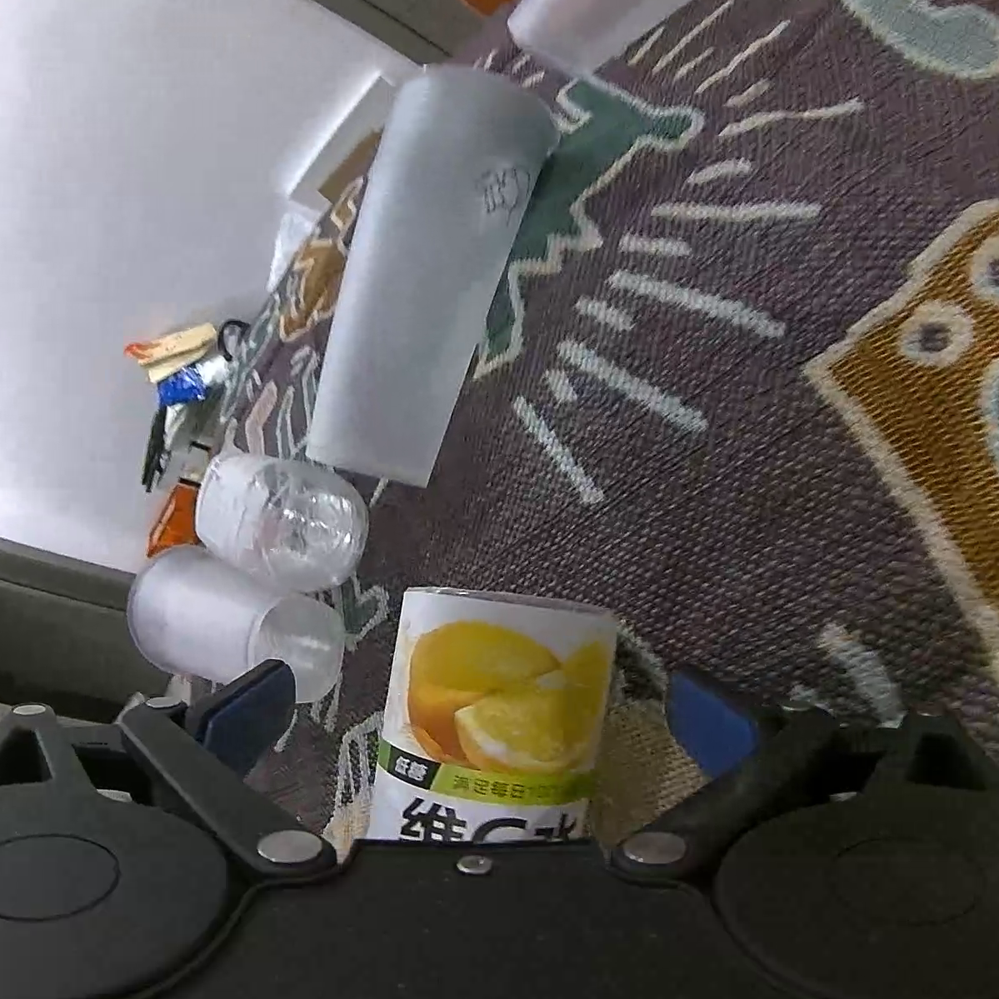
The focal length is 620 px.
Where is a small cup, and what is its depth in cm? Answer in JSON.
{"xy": [231, 620], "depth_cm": 28.1}
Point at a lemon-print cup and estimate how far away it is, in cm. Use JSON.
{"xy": [499, 710], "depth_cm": 11.0}
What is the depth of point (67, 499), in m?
2.275
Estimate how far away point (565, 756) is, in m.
0.112
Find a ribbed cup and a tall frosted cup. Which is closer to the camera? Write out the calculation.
Ribbed cup: pixel (282, 527), depth ≈ 27.2 cm
Tall frosted cup: pixel (422, 302), depth ≈ 24.2 cm
Depths: 24.2 < 27.2
Answer: tall frosted cup
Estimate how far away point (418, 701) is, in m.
0.115
